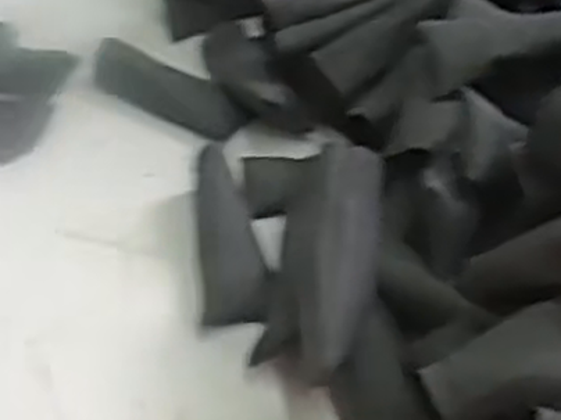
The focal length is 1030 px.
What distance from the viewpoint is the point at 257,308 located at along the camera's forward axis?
506 millimetres

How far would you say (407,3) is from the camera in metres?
0.562

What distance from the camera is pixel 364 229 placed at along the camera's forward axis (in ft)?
1.471

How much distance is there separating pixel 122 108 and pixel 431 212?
239 millimetres

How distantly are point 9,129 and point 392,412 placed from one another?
30.6cm

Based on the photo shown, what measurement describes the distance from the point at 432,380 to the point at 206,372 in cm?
14.2

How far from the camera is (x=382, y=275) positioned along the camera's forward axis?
45.2 centimetres

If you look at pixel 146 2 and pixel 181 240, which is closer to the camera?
pixel 181 240

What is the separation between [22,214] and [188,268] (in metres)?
0.104

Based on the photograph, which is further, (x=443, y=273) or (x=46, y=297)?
(x=46, y=297)

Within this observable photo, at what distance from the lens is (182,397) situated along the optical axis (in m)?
0.481

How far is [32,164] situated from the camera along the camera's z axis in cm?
59.8

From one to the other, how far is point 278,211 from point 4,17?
0.922 feet

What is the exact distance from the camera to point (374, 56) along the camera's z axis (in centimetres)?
56.9

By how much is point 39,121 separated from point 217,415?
0.789 feet

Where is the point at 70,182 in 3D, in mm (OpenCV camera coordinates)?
(-121, -16, 586)

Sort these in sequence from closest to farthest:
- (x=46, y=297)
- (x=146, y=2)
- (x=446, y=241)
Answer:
(x=446, y=241) < (x=46, y=297) < (x=146, y=2)

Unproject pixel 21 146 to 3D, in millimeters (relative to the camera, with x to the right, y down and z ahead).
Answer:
(-154, -38, 608)

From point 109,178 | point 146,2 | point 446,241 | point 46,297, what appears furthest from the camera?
point 146,2

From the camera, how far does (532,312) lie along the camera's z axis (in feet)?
1.318

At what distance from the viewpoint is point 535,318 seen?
398 millimetres

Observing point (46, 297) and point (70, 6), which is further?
point (70, 6)

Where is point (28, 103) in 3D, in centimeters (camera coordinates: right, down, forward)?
(-15.6, -6.6, 63.3)
